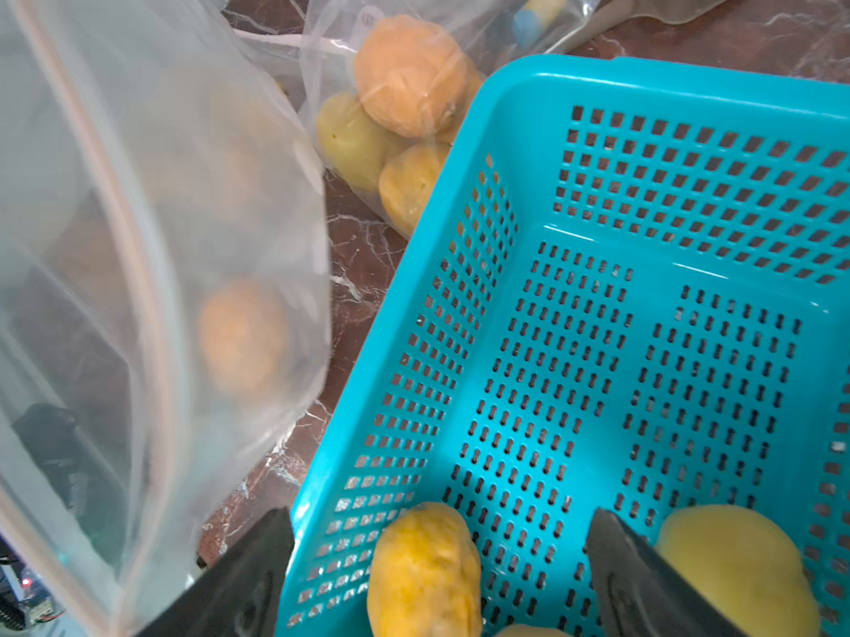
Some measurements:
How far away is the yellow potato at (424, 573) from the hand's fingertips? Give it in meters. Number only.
0.115
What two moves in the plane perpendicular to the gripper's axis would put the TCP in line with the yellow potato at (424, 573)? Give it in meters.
0.007 to the left, then 0.103 down
